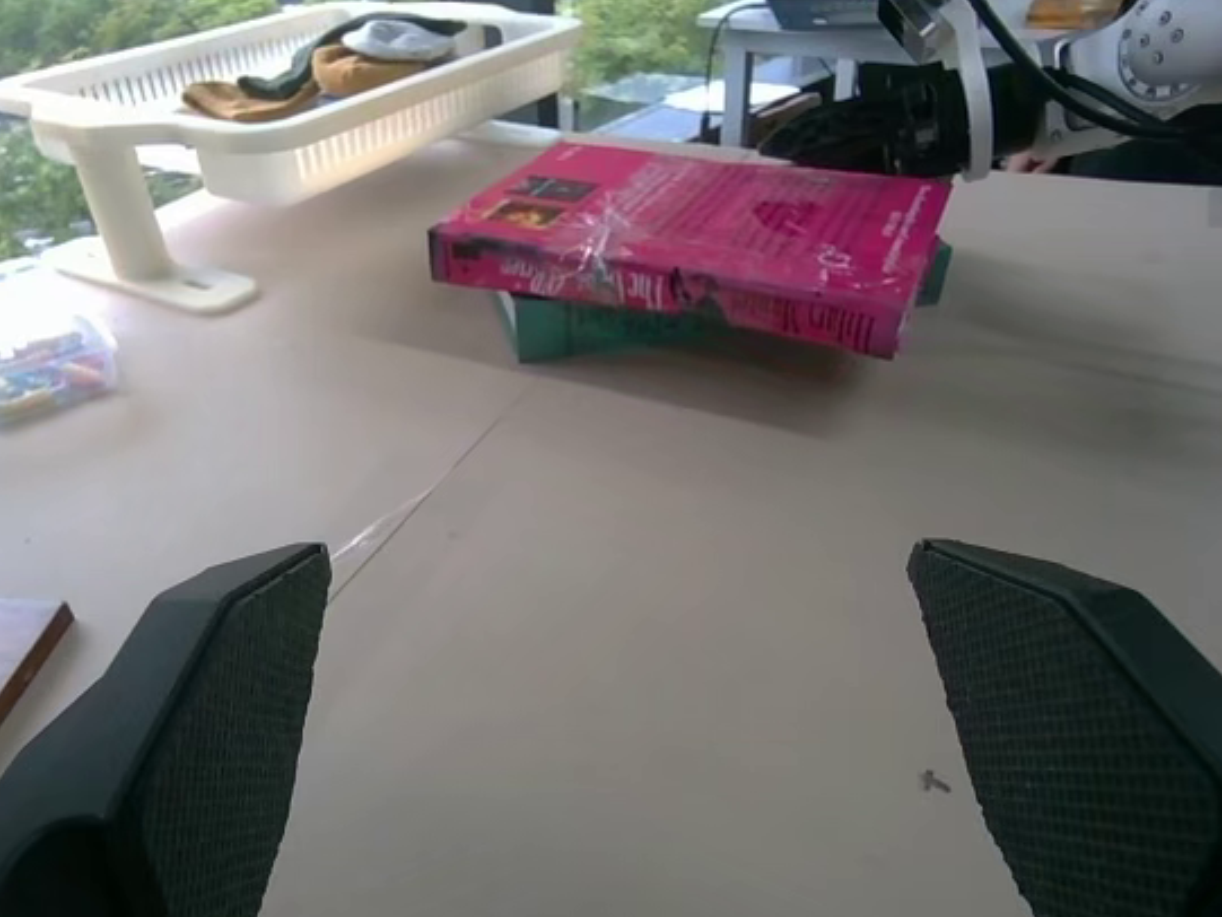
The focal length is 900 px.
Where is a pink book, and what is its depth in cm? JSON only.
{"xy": [771, 247], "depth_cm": 41.0}
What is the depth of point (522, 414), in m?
0.392
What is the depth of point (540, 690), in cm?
27.1
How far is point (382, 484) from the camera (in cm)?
35.5
